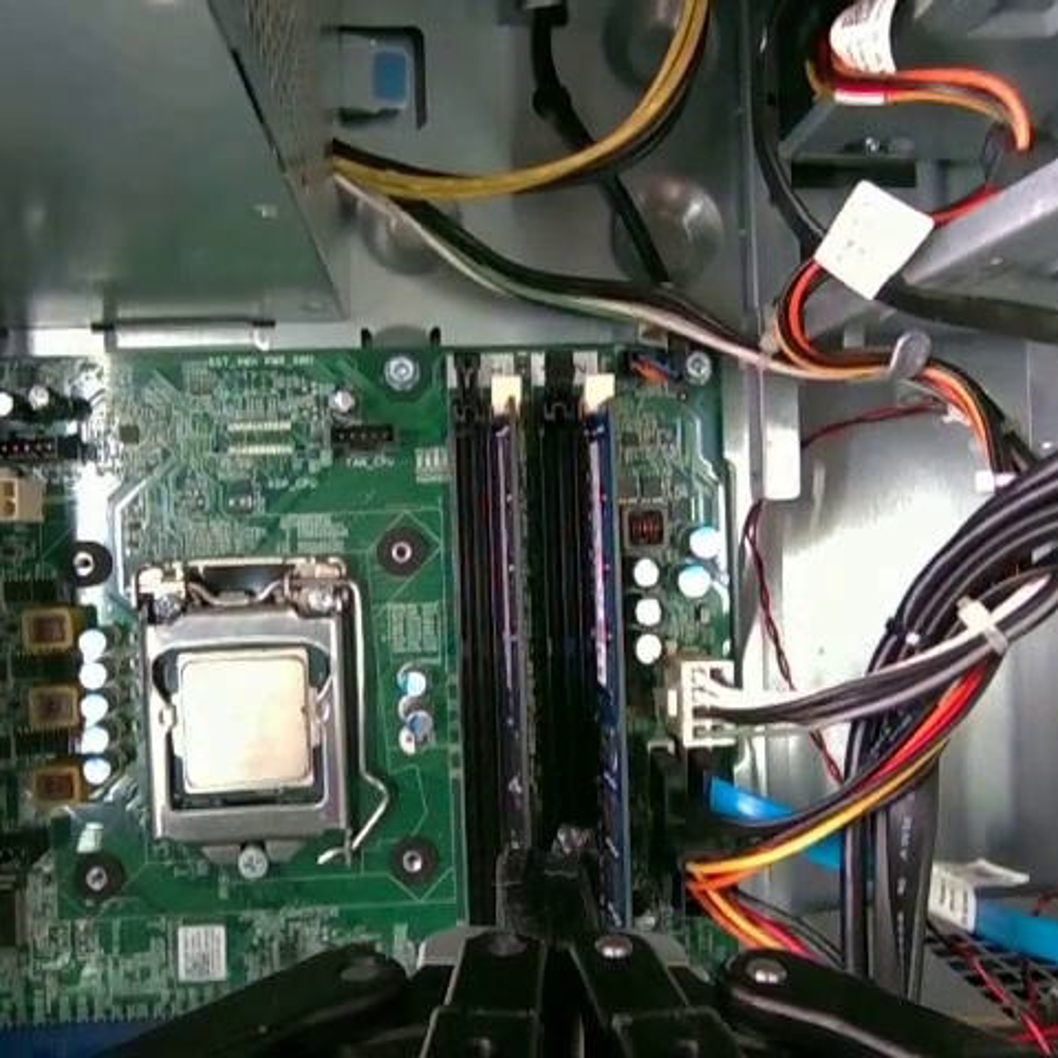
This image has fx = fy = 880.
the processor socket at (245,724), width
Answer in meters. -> 0.049 m
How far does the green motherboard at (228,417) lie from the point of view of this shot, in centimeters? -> 20.9 cm
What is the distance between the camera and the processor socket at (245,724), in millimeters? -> 203 mm
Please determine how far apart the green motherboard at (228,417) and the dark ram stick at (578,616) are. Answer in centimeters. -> 9.6 cm
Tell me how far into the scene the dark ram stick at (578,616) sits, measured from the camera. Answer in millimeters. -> 205 mm
